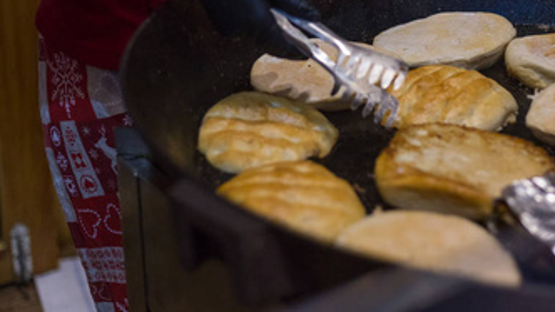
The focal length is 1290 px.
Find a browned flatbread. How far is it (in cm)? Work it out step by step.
Position in the image: (455, 169)
Edges: (375, 174), (554, 162)
Size in pixels = √((554 - 375)² + (174 - 162)²) = 179 px
Actual size ≈ 17.2 cm
Depth = focal length × actual size / size in pixels = 1290 × 17.2 / 179 = 124.0 cm
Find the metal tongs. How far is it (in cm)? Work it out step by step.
Position in the image: (350, 67)
Edges: (271, 9), (397, 104)
Size in pixels = √((397 - 271)² + (104 - 9)²) = 158 px
Actual size ≈ 15.8 cm
Depth = focal length × actual size / size in pixels = 1290 × 15.8 / 158 = 129.0 cm
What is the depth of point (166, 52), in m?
1.336
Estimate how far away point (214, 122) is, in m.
1.322
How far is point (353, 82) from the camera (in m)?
1.284
